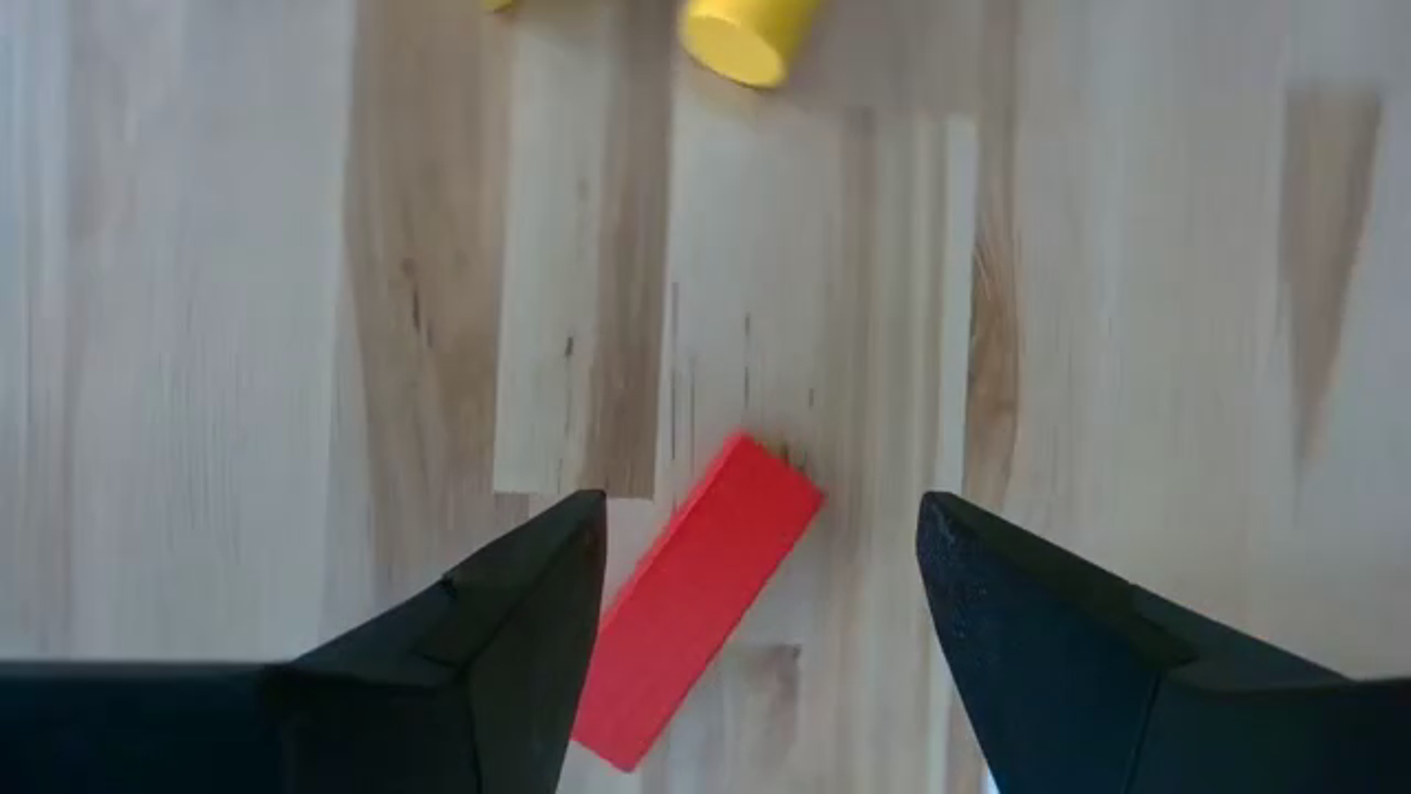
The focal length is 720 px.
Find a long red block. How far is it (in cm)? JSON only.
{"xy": [741, 519], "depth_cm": 18.3}
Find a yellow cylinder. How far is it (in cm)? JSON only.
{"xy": [741, 34], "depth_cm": 17.4}
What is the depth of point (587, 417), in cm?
19.3
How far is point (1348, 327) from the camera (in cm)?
20.9
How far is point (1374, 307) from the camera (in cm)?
21.0
